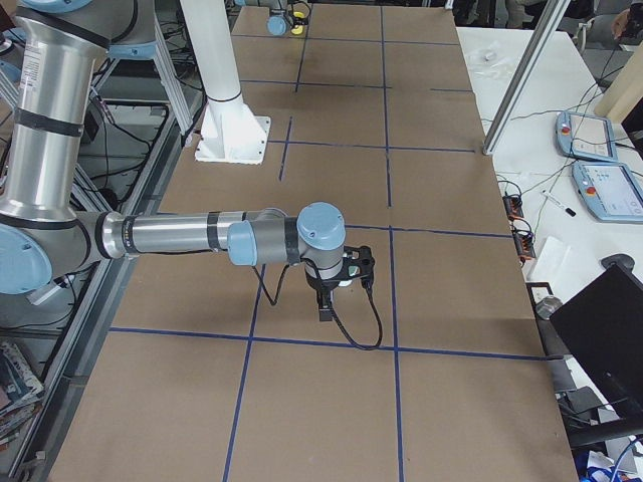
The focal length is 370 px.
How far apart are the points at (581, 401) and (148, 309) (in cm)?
123.6
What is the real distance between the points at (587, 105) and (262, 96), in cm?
151.7
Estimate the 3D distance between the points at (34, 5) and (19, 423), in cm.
171.9
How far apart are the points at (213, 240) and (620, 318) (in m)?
0.857
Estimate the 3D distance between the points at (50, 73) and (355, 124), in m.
1.175
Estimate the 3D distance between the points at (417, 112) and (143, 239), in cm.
127.4
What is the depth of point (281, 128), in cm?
153.0
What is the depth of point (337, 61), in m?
1.819
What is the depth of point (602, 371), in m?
0.879
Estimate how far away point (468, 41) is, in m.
2.142
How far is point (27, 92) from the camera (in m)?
0.536
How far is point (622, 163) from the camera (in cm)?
153.9
